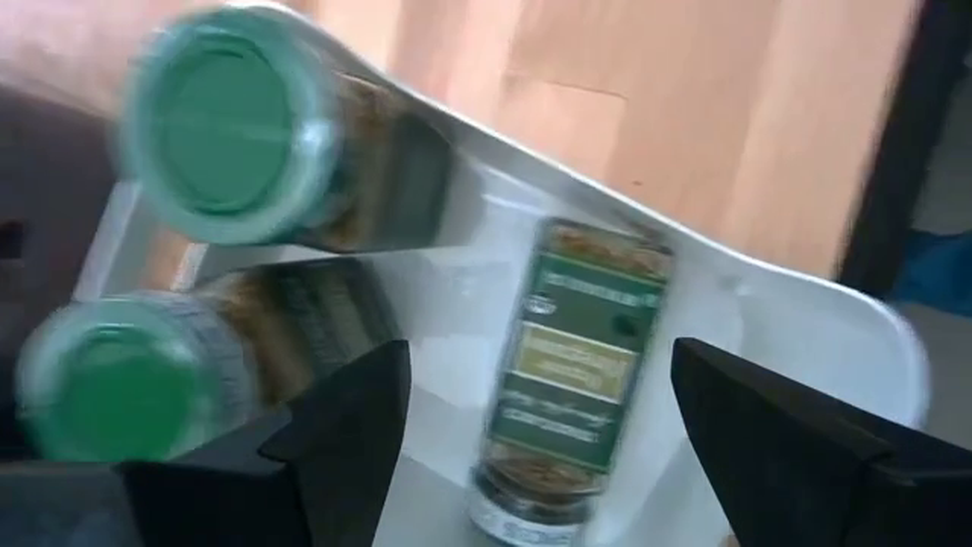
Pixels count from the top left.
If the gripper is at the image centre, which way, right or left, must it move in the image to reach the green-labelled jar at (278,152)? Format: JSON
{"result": "left"}
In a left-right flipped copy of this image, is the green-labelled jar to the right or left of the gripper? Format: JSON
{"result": "right"}
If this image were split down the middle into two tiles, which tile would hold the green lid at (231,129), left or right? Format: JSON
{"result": "left"}
